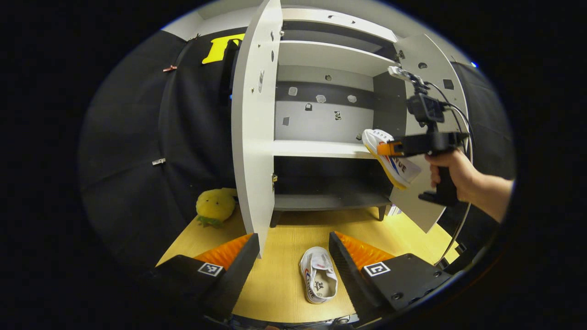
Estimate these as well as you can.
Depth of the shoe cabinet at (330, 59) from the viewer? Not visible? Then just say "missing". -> Approx. 453mm.
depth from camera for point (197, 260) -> Approx. 72mm.
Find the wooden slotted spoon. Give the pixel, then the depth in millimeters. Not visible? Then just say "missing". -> missing
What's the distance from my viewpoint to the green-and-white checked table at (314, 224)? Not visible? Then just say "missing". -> missing
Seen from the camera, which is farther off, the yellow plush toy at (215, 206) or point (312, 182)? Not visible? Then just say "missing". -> Point (312, 182).
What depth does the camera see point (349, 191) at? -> Approx. 547mm.
